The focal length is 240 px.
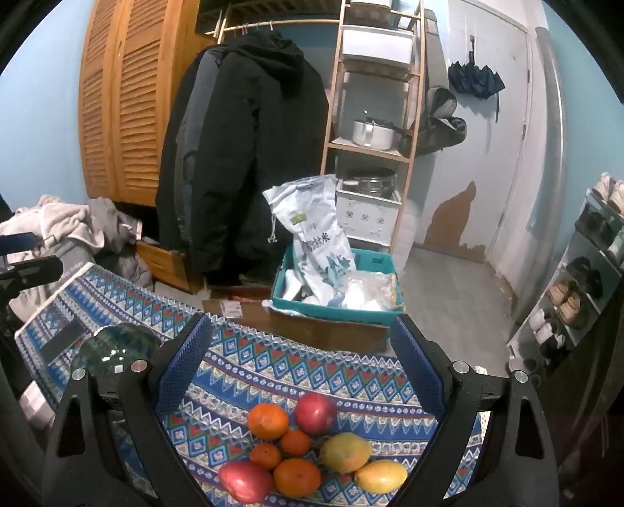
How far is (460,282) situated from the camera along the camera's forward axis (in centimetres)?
129.1

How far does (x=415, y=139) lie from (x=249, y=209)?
22.66 inches

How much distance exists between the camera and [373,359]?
422mm

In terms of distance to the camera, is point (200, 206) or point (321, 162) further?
point (321, 162)

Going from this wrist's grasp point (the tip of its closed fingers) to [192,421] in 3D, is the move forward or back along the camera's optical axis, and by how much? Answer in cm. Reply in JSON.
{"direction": "forward", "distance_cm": 15.9}

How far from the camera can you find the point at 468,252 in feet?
5.02

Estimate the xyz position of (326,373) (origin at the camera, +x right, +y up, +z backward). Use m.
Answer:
(0.046, -0.222, -0.402)

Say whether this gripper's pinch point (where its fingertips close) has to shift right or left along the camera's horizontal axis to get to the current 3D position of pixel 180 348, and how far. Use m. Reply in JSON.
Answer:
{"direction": "left", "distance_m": 0.047}

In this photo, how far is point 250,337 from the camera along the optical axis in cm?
45.1

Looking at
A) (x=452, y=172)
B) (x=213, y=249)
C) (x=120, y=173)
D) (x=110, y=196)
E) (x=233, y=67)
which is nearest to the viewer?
(x=233, y=67)

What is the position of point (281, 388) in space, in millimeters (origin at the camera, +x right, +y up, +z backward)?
(-36, -245, -384)

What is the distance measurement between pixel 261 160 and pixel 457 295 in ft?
4.20

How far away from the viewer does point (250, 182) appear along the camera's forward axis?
2.170 ft

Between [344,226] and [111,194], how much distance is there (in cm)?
106.3

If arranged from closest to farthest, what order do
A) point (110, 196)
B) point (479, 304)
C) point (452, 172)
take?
point (110, 196) < point (479, 304) < point (452, 172)

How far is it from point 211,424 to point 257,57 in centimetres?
87.3

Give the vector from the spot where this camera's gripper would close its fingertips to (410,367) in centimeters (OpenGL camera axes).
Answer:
(4.4, -1.1, 4.5)

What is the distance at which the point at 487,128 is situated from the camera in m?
1.05

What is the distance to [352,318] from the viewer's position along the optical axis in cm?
59.3

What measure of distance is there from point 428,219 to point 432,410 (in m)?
1.69

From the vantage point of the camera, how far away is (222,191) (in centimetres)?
60.1

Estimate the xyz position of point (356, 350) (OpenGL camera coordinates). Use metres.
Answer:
(0.167, -0.298, -0.679)

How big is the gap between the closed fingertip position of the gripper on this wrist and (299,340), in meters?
0.59

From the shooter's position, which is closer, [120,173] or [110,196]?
[120,173]

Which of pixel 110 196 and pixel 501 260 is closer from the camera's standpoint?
pixel 110 196

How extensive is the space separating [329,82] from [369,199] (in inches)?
22.94

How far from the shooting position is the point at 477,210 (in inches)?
53.40
